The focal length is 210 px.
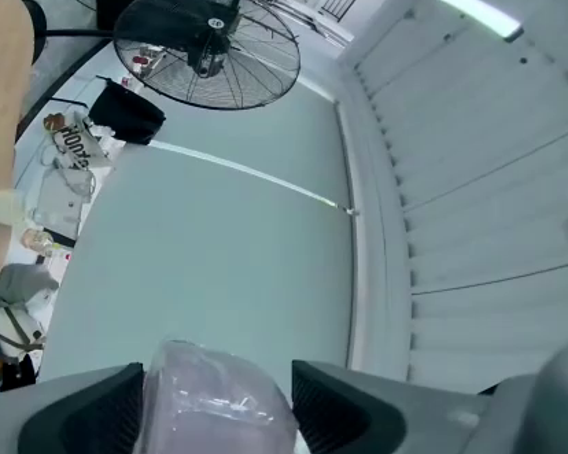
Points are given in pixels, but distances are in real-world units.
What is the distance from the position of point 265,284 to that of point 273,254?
22.7 cm

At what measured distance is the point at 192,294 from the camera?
3.461ft

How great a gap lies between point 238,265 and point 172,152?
94.9cm

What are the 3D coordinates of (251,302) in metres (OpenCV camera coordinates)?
(-0.190, 0.474, 1.235)

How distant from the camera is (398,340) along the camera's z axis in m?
1.545

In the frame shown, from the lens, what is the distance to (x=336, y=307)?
1.604m

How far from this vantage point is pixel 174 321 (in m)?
0.941

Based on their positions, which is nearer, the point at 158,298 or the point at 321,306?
the point at 158,298

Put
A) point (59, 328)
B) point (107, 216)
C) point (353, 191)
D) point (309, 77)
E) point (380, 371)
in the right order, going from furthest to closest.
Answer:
point (309, 77), point (353, 191), point (380, 371), point (107, 216), point (59, 328)

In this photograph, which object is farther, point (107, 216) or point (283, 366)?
point (283, 366)

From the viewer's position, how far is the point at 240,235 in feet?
4.490

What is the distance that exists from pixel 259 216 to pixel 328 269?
27.52 inches

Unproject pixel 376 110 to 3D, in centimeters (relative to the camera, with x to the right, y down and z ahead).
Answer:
(132.6, -161.1, 279.1)

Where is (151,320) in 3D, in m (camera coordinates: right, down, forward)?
(-0.692, 0.494, 0.874)

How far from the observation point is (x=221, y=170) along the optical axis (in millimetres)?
1493

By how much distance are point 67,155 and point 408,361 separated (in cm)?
282.2

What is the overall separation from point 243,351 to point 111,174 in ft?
4.699

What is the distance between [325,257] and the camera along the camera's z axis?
1.710 m

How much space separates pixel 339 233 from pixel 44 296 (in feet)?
7.014

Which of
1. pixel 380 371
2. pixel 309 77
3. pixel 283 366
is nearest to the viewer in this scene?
pixel 283 366

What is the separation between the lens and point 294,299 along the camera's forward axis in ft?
4.635

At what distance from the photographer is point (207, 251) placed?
1.202m

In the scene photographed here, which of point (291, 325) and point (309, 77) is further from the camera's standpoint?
point (309, 77)
